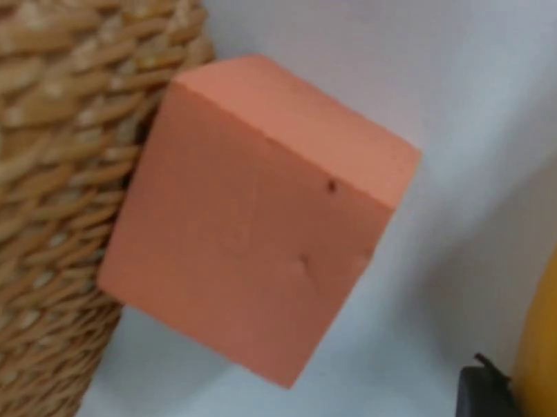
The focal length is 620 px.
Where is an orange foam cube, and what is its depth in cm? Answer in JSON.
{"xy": [244, 228], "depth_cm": 8.2}
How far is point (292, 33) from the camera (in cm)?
11.1
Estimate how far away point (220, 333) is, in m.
0.088
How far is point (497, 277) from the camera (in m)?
0.116
